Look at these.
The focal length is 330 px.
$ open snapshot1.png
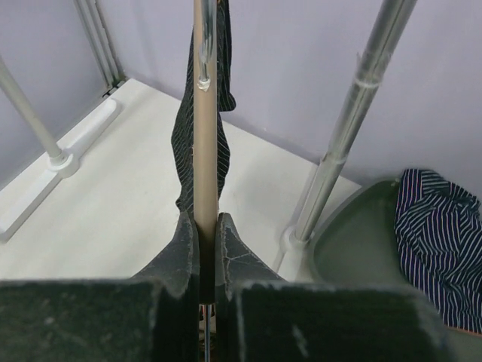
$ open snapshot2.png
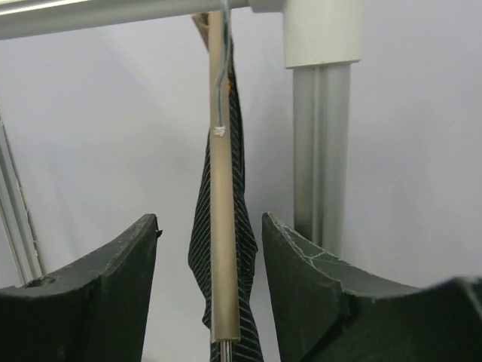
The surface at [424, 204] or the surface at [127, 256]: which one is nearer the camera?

surface at [127, 256]

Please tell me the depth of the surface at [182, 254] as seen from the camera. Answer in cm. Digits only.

44.3

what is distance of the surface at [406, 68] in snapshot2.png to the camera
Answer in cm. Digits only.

27.6

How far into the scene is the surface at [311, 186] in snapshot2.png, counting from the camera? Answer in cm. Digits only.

11.6

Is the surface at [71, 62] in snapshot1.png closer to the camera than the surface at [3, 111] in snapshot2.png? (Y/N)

N

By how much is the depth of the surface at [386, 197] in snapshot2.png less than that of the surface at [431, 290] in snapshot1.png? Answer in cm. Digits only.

20.0

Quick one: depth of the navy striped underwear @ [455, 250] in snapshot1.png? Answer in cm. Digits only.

53.2

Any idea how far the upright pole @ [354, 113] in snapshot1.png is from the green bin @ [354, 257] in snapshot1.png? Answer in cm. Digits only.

33.9

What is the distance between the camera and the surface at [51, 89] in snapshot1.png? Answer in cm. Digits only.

67.1

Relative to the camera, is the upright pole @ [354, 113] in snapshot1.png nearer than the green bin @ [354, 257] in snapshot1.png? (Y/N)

Y

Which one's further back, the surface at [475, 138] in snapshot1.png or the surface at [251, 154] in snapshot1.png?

surface at [251, 154] in snapshot1.png

